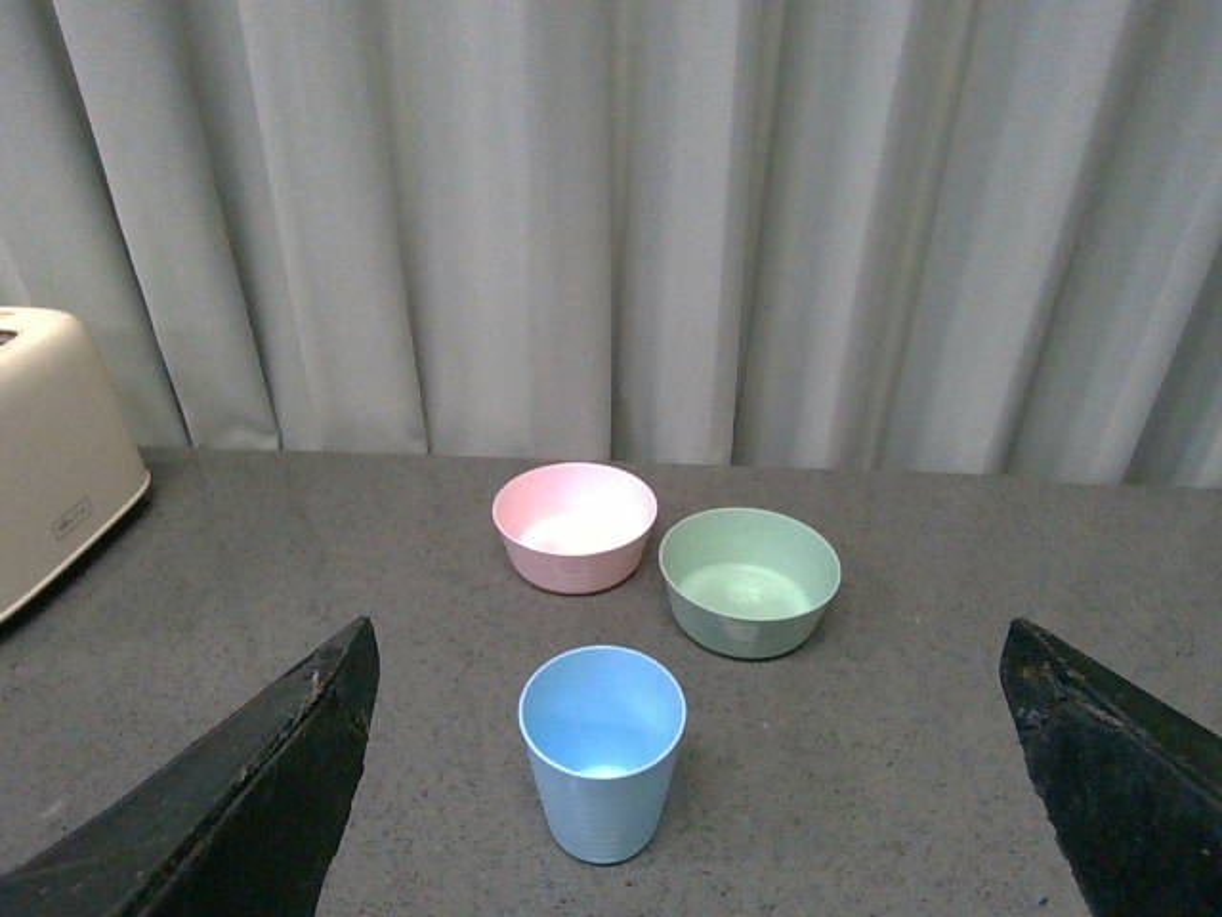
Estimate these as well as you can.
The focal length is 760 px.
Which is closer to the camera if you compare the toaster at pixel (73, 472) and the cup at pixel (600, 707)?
cup
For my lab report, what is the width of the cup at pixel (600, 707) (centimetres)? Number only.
6.4
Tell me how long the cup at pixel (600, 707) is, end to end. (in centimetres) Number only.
10.2
